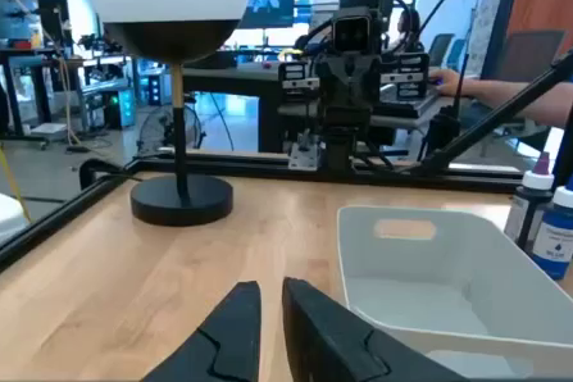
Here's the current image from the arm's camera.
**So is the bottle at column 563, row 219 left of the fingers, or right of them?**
Right

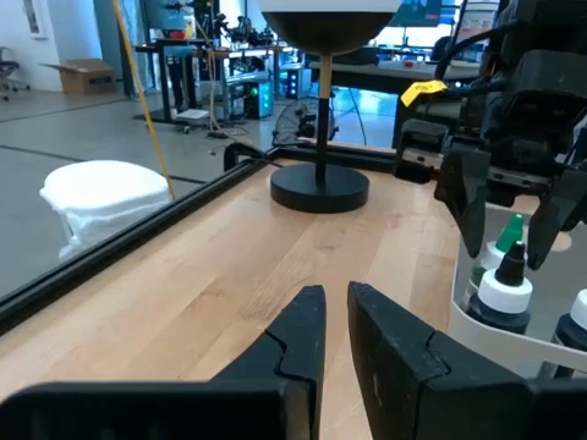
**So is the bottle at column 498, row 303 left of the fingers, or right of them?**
Right

